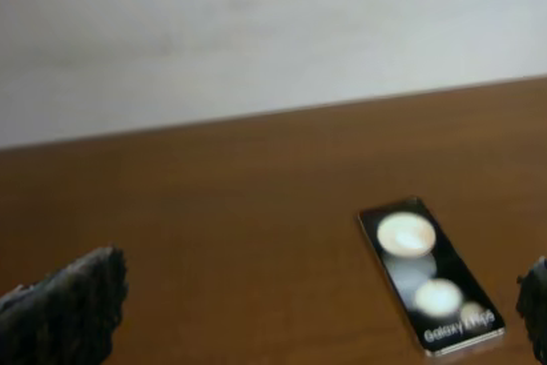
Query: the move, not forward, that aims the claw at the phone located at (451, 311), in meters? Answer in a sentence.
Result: The move is 0.098 m right and 0.219 m down.
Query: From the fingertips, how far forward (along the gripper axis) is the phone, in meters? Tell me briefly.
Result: Approximately 0.179 m.
